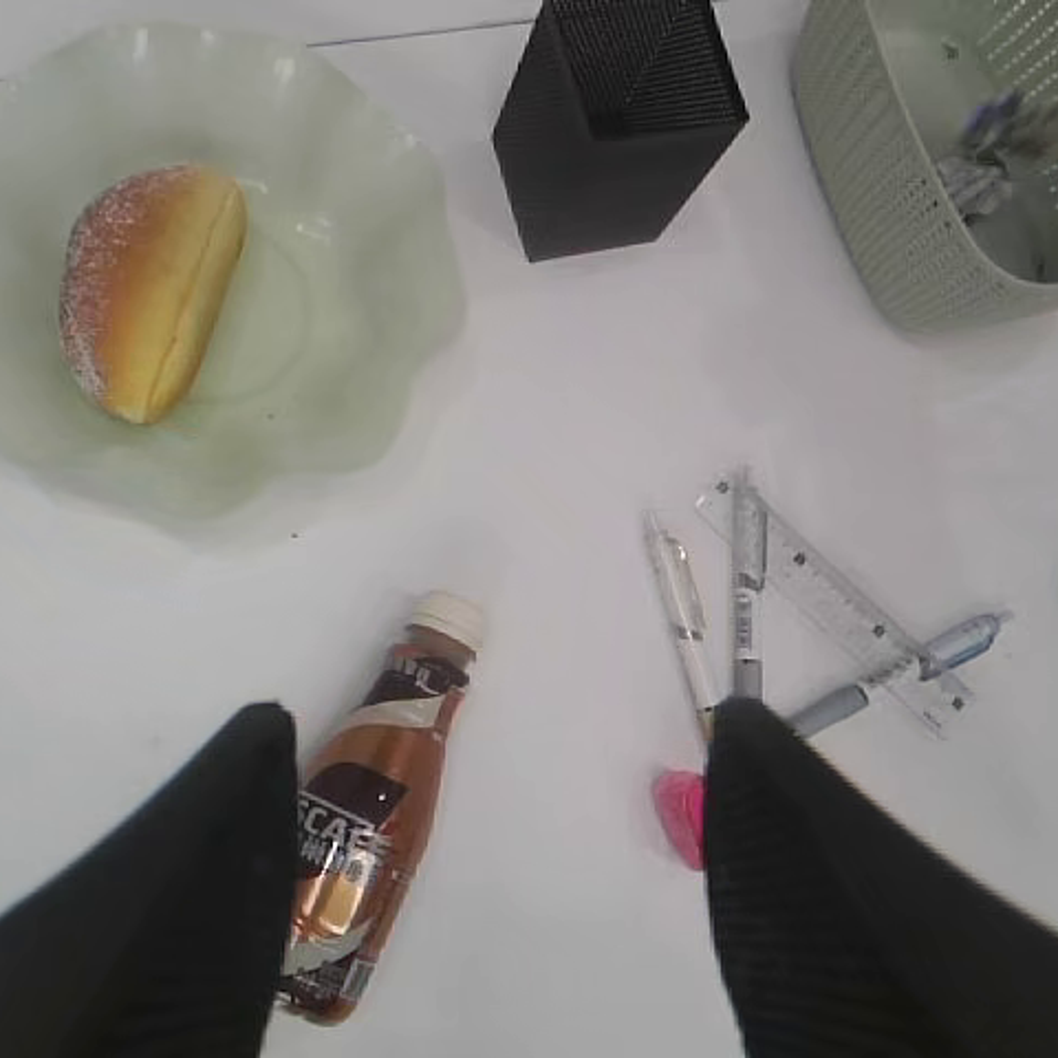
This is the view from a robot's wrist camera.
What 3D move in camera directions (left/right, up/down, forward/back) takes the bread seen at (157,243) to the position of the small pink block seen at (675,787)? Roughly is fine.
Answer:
21cm to the right, then 23cm down, then 3cm forward
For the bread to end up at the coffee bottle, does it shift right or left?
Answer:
right
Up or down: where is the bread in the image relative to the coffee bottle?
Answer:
up
